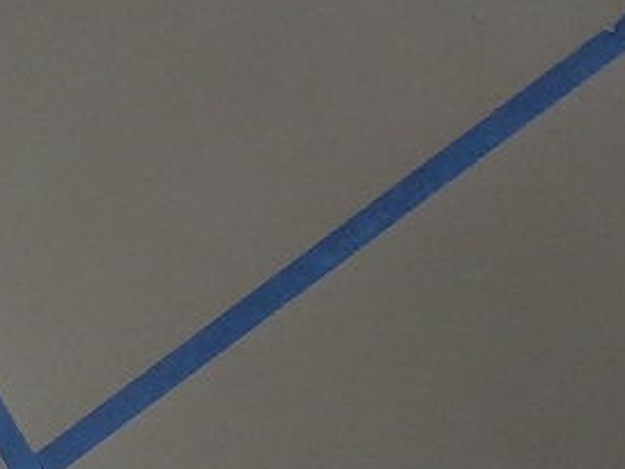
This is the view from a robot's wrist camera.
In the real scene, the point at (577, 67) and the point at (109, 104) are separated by 6.1 inches, point to point.
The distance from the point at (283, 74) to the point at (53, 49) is 3.3 inches.
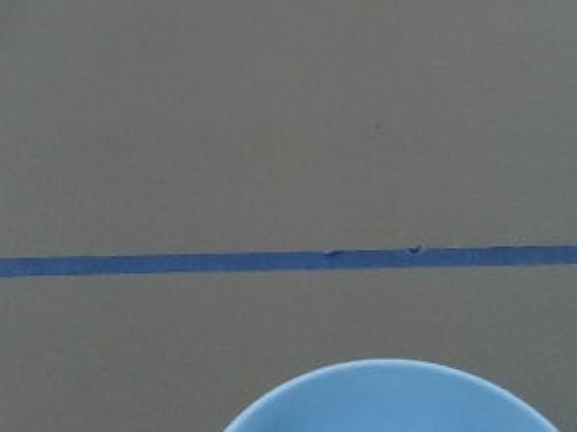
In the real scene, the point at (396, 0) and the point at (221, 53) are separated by 3.9 inches, point to point.
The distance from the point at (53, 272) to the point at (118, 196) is 1.8 inches.
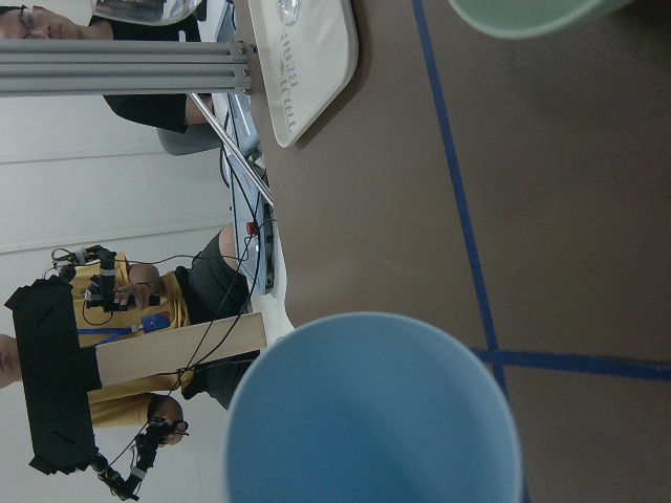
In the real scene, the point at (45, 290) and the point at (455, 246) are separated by 41.0 inches, point to point.
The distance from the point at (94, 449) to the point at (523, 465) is 41.2 inches.
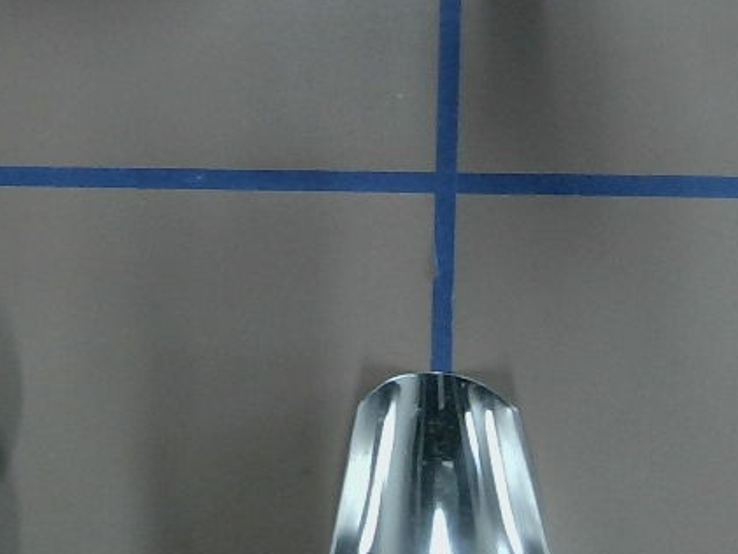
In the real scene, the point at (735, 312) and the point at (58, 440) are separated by 11.6 inches, point to point.
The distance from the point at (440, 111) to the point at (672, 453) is 6.8 inches.
